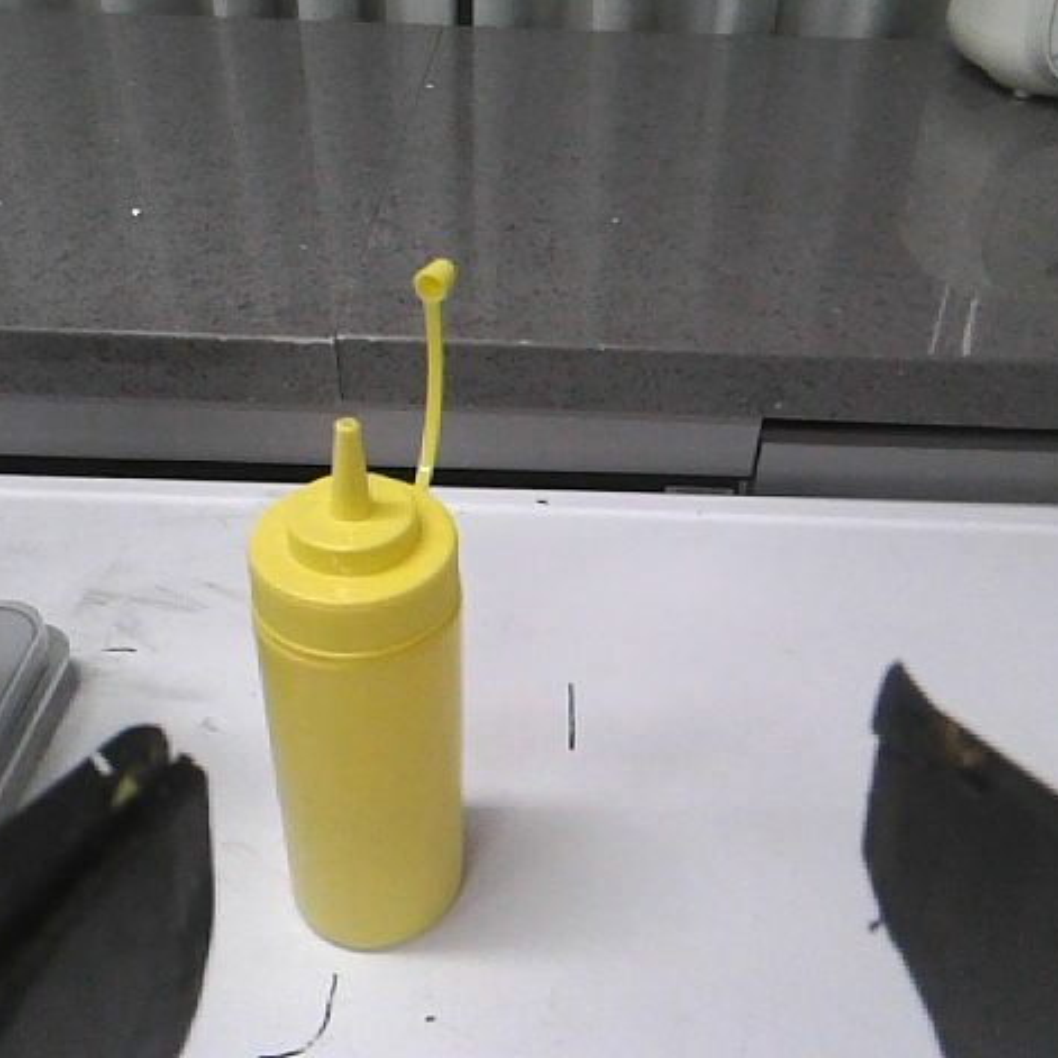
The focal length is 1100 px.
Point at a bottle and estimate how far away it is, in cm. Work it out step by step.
Pixel: (358, 551)
Edges: (255, 608), (460, 604)
Size in pixels = √((460 − 255)² + (608 − 604)²) = 205 px
Physical size ≈ 5.8 cm
Distance from the camera = focal length × physical size / size in pixels = 1100 × 5.8 / 205 = 31.1 cm
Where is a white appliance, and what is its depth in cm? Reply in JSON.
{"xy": [1050, 37], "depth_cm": 82.1}
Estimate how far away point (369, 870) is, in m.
0.363
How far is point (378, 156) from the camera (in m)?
0.755
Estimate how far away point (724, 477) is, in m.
0.613
